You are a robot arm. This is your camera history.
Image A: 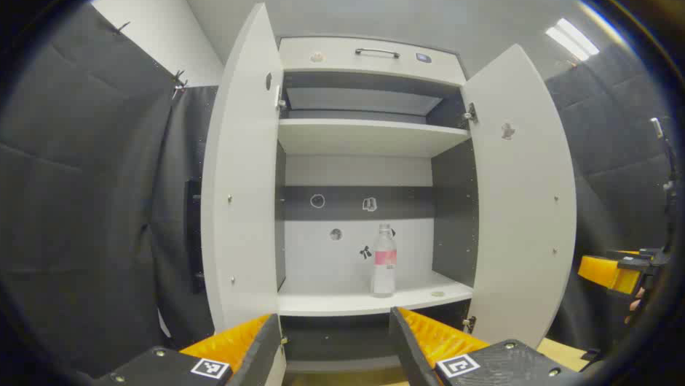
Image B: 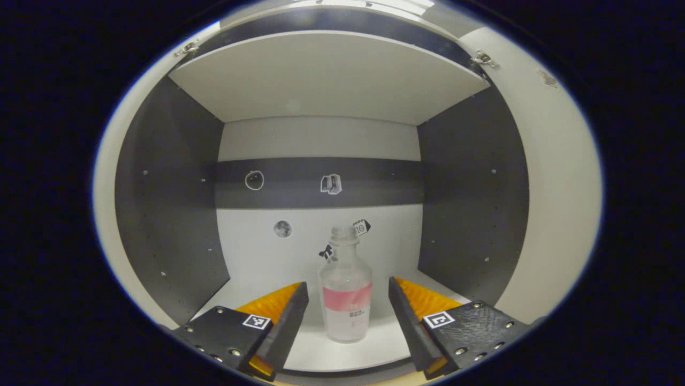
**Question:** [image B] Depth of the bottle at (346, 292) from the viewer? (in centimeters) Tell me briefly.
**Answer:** 14.9 centimetres or so.

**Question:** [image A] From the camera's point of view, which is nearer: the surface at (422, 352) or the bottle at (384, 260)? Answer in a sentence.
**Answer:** The surface at (422, 352) is closest.

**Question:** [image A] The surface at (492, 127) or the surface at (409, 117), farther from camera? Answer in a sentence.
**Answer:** The surface at (409, 117), it's more distant.

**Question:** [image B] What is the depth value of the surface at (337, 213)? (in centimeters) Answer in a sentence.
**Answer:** The surface at (337, 213) sits about 36.0 centimetres away.

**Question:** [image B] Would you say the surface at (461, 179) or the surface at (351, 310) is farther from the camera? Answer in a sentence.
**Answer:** It's the surface at (461, 179).

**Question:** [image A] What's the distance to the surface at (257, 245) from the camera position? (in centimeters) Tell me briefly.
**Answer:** Approximately 34.4 centimetres.

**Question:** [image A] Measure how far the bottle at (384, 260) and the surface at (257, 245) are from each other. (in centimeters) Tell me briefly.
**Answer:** 31.3 centimetres

